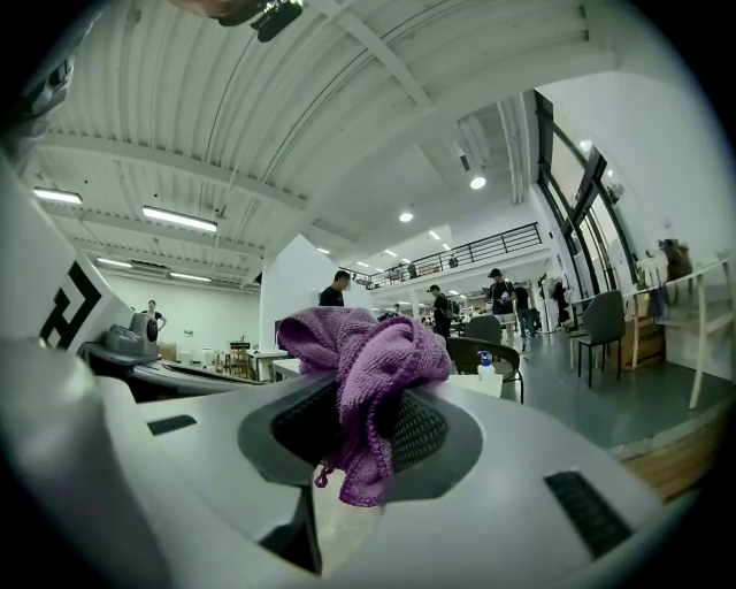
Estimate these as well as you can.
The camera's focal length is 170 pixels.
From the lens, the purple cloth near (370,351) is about 0.07 metres away.
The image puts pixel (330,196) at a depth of 1.97 metres.
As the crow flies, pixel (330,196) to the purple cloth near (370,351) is 2.27 metres.
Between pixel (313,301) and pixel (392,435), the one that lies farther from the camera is pixel (313,301).
